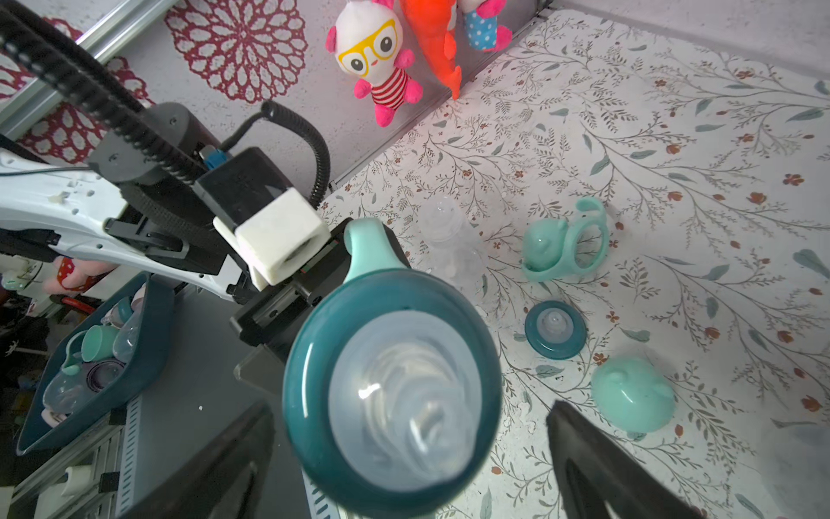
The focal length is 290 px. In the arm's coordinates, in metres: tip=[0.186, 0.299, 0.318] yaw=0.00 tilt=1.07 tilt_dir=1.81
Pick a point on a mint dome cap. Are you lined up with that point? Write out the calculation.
Mint dome cap: pixel (632, 392)
Where the gripper would land if lowered straight down: (514, 441)
Offset right in the image: about 0.119 m
Offset up in the image: about 0.037 m
Image right, in the arm's axes = (cos(yaw), sin(yaw)) = (cos(0.00), sin(0.00)) = (1.000, 0.000)
Image up, in the arm's axes = (-sin(yaw), cos(yaw)) = (0.000, 1.000)
Move = offset right * image right + offset up * image up = 0.119 * (1.000, 0.000) + 0.037 * (0.000, 1.000) = (0.119, 0.037) m
New position = tip + move = (0.186, 0.299) + (0.119, 0.037) = (0.305, 0.336) m
Length of the move = sqrt(0.119^2 + 0.037^2) = 0.125 m
Lined up (within 0.02 m)? 0.125 >= 0.02, so no
